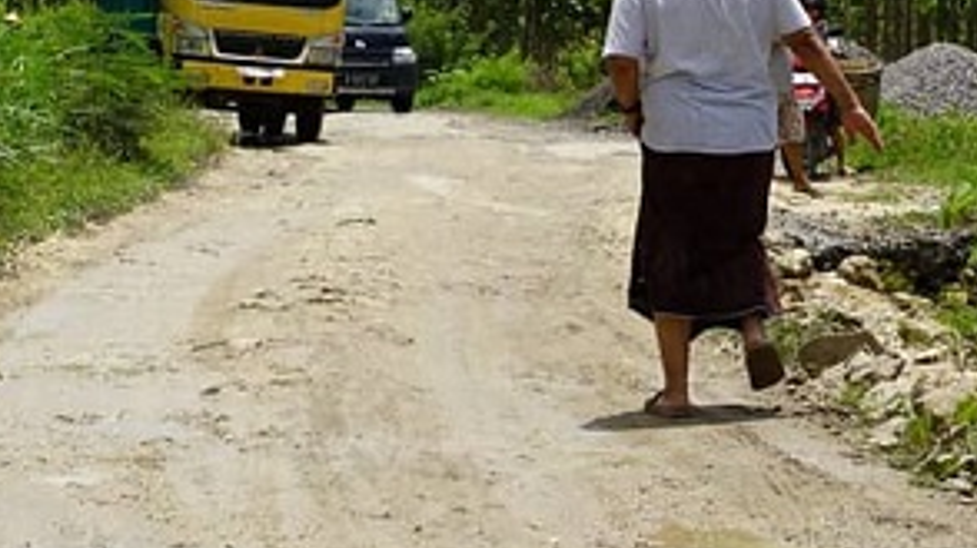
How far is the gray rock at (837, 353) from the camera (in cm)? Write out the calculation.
Edge pixels: (798, 365), (872, 335)
True size ≈ 27.5 cm
Size in pixels = √((872 − 798)² + (365 − 335)²) = 80 px
Focal length ≈ 2660 px
Distance from the camera = focal length × true size / size in pixels = 2660 × 27.5 / 80 = 914.4 cm
